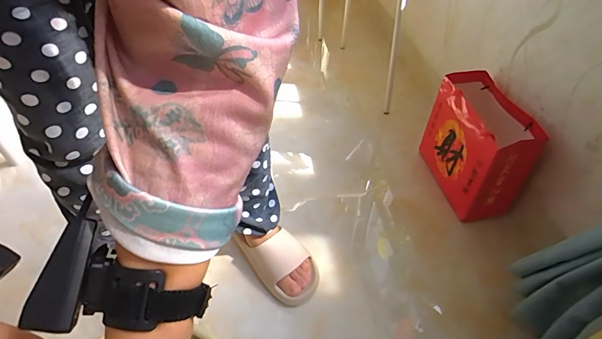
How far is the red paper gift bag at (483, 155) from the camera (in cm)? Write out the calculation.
Edge pixels: (432, 105), (519, 192)
True size: about 29.2 cm
Size in pixels = sqrt((519 - 432)^2 + (192 - 105)^2) = 123 px
Focal length: about 350 px
Distance from the camera = focal length * true size / size in pixels = 350 * 29.2 / 123 = 83.1 cm
